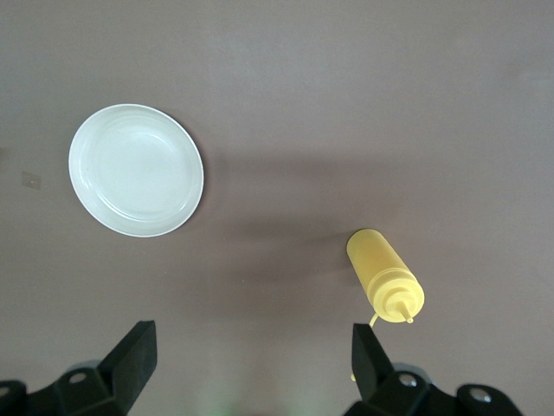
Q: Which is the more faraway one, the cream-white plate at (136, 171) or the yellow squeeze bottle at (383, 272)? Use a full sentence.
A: From the camera's viewpoint, the farther of the cream-white plate at (136, 171) and the yellow squeeze bottle at (383, 272) is the cream-white plate.
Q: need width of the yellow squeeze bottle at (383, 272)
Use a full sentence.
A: From the image, the width of the yellow squeeze bottle at (383, 272) is estimated at 0.063 meters.
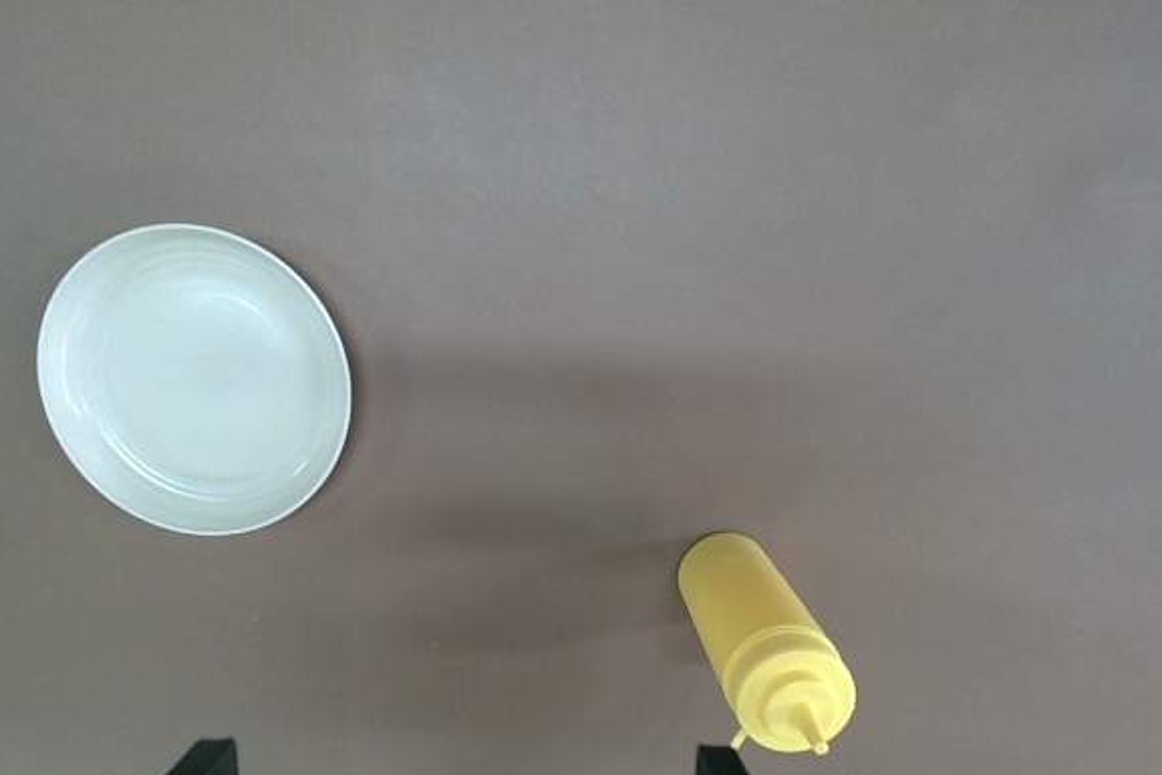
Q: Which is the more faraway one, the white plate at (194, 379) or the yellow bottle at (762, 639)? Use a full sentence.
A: From the camera's viewpoint, the farther of the white plate at (194, 379) and the yellow bottle at (762, 639) is the white plate.
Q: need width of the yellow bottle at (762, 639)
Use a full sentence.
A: From the image, the width of the yellow bottle at (762, 639) is estimated at 0.061 meters.
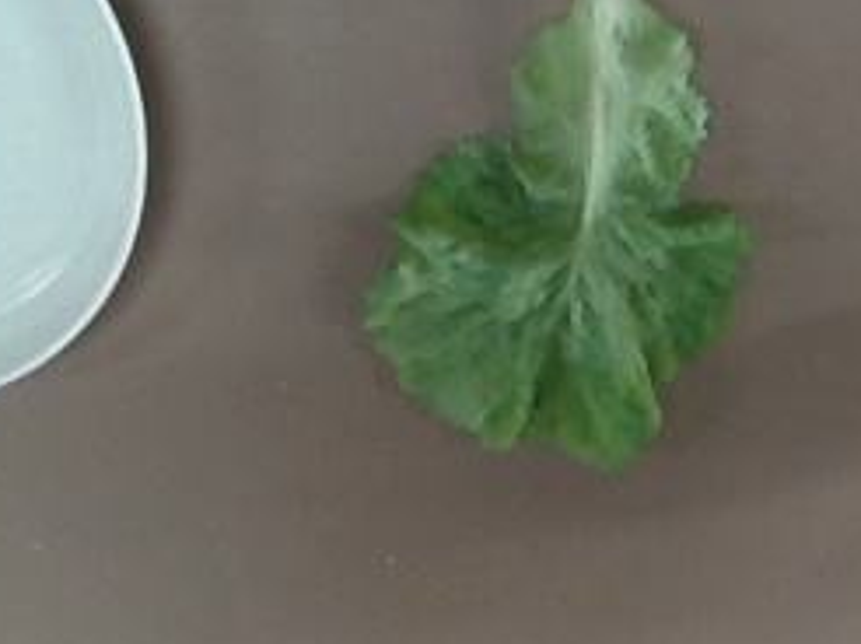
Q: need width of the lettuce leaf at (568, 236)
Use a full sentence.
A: From the image, the width of the lettuce leaf at (568, 236) is estimated at 0.108 meters.
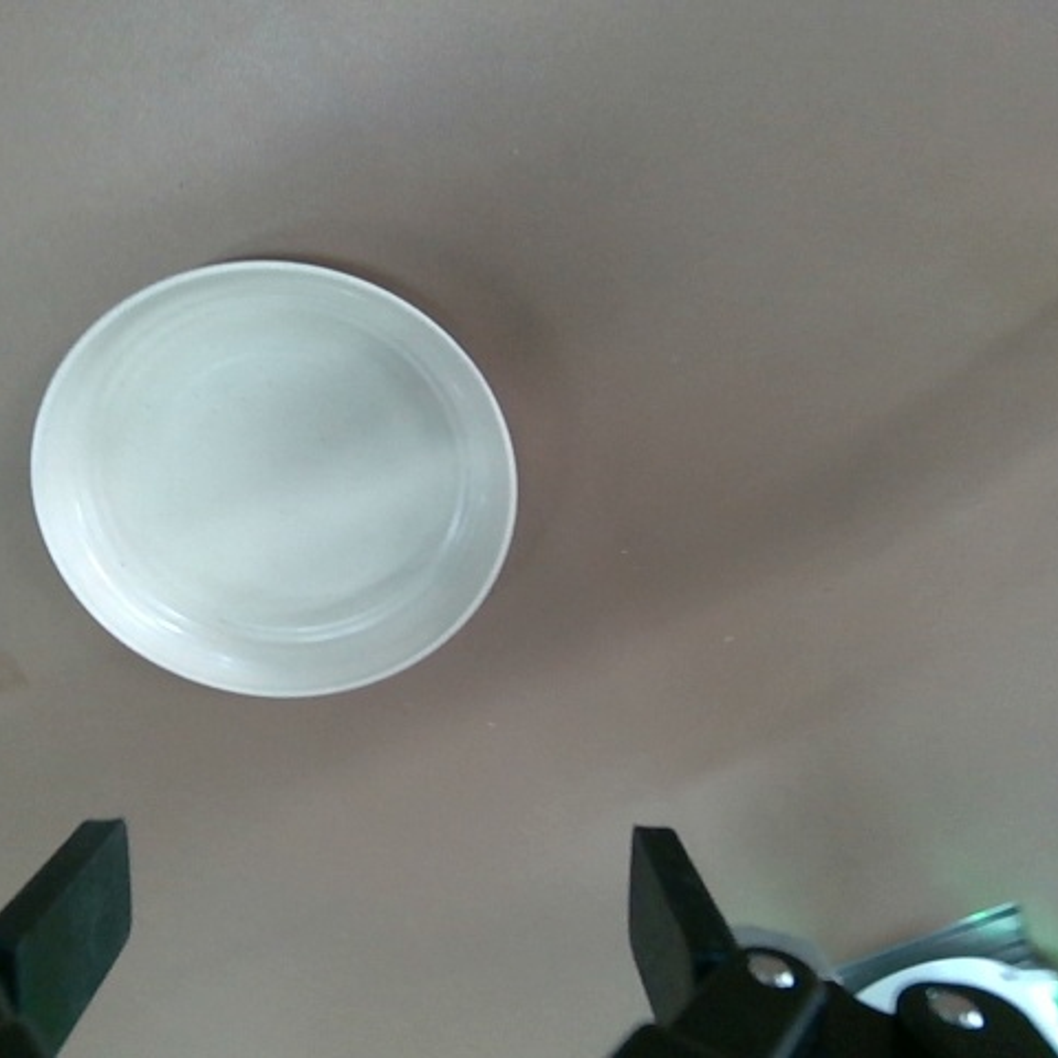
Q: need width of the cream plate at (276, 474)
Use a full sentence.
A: From the image, the width of the cream plate at (276, 474) is estimated at 0.199 meters.
